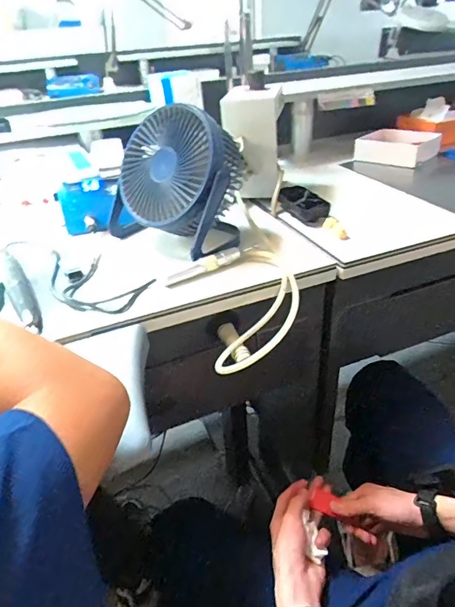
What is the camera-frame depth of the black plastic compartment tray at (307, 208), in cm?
70.9
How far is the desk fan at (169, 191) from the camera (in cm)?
61.3
